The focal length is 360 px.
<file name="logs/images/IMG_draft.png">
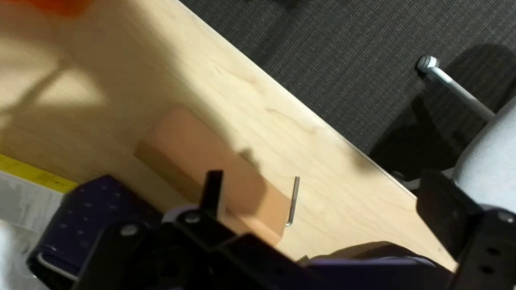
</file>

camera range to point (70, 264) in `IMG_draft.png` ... 272 millimetres
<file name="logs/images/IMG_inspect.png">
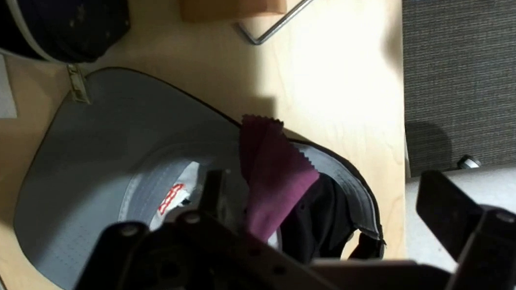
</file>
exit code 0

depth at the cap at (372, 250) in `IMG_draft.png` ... 395 millimetres
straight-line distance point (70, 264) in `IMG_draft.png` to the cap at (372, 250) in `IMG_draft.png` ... 298 millimetres
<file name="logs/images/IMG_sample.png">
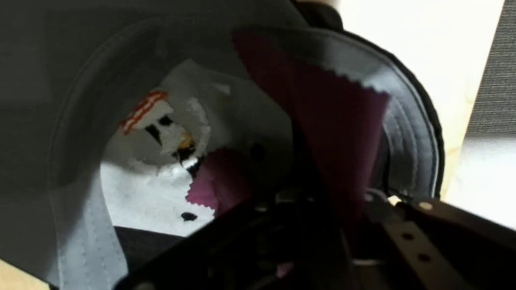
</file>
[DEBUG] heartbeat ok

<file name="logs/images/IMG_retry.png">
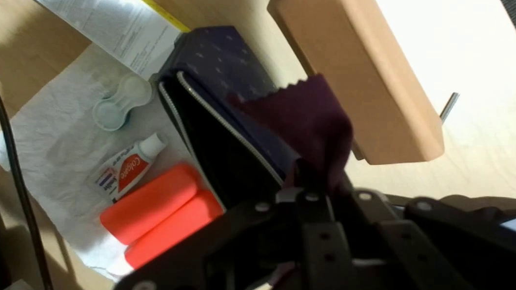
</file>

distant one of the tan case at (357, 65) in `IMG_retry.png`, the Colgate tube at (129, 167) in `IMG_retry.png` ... The Colgate tube
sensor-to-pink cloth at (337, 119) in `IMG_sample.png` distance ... 123 millimetres
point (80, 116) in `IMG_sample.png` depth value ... 177 millimetres
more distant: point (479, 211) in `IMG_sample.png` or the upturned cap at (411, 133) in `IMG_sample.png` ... Point (479, 211) in `IMG_sample.png`
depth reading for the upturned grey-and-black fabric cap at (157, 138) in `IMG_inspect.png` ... 261 millimetres
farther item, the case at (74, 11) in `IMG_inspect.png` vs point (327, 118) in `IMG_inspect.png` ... Point (327, 118) in `IMG_inspect.png`
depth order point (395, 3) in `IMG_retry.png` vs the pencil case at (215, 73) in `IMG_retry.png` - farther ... Point (395, 3) in `IMG_retry.png`
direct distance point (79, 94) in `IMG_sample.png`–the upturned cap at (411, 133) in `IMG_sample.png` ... 166 millimetres
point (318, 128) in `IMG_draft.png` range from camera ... 378 millimetres
